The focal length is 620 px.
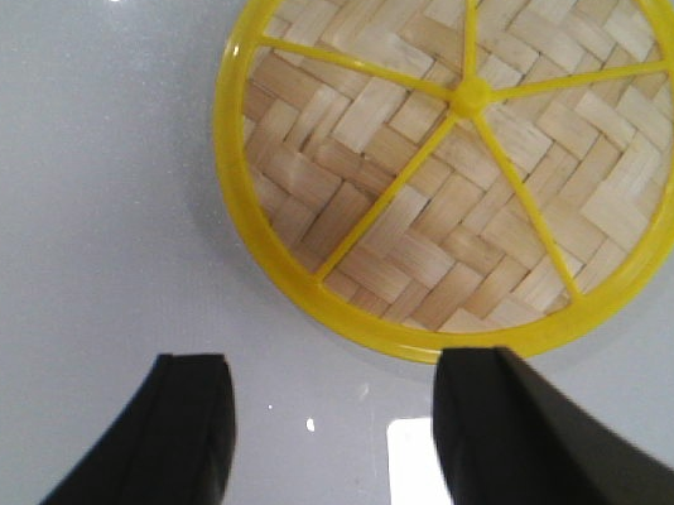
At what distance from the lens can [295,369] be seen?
29.1 centimetres

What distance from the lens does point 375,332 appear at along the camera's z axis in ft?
0.895

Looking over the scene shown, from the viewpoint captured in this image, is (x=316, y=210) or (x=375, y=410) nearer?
(x=316, y=210)

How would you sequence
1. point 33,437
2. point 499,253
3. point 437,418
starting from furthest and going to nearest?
point 33,437
point 499,253
point 437,418

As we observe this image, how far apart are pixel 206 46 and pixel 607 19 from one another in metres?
0.185

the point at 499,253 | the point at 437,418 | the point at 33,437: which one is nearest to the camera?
the point at 437,418

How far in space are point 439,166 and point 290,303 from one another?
95mm

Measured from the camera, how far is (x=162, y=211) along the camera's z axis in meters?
0.295

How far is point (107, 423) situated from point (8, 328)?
0.065 m

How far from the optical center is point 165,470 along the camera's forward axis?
8.3cm

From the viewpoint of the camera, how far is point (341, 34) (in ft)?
0.889

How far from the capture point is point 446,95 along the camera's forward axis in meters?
0.259

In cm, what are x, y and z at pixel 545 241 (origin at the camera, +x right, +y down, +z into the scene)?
(8.8, -0.5, 26.5)

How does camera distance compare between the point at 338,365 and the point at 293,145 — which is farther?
the point at 338,365

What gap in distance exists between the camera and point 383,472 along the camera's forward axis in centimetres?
28.9

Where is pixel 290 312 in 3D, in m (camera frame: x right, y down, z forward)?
(-0.022, 0.028, 0.293)

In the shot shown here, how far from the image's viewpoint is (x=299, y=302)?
0.903 feet

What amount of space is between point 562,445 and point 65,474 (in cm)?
26.6

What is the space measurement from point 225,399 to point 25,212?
0.762 feet

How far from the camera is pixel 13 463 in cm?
28.7

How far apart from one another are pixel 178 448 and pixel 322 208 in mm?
187

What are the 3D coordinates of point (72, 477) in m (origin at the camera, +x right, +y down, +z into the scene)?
(-0.034, 0.029, 0.081)

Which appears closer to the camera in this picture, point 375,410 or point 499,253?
point 499,253
